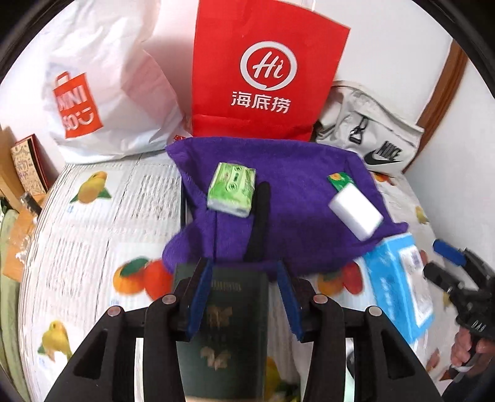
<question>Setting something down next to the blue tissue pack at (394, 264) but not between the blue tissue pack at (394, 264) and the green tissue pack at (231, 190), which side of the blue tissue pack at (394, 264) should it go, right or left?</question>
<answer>right</answer>
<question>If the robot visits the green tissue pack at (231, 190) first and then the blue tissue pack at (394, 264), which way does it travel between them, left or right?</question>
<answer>right</answer>
